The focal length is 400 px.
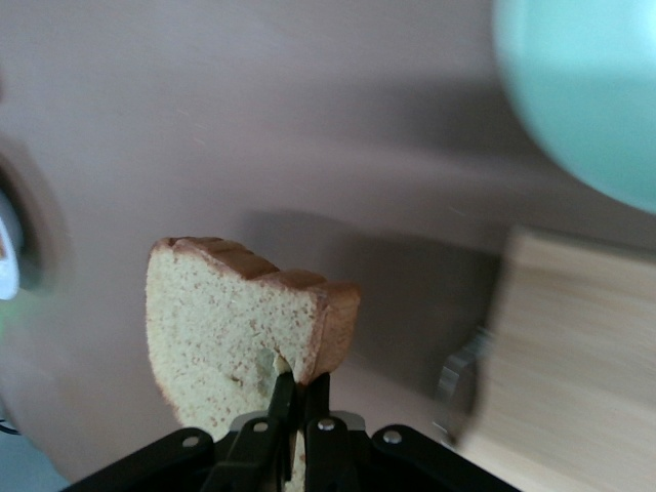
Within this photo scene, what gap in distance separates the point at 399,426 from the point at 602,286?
0.432 feet

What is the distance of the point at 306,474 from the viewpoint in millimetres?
90

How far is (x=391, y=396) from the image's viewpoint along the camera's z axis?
11.15 inches

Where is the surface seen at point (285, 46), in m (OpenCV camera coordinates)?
(-0.026, -0.118, 0.231)

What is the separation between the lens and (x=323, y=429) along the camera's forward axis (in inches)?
4.50

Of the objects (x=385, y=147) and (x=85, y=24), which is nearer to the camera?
(x=385, y=147)

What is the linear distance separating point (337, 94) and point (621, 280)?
0.170 metres

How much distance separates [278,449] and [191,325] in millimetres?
89

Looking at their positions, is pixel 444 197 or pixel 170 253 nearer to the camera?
pixel 170 253

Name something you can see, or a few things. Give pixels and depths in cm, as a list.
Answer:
- mint green bowl [584, 92]: 14.8 cm

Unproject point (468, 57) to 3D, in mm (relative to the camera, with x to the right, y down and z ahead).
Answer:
(65, -89, 185)

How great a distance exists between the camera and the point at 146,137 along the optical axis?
32.1cm

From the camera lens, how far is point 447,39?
0.614 feet

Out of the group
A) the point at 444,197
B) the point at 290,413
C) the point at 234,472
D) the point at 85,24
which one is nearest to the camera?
the point at 234,472

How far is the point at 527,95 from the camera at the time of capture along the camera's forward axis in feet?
0.441

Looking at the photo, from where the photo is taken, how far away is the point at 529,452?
0.232 metres

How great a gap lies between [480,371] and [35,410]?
89.2cm

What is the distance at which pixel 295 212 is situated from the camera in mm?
270
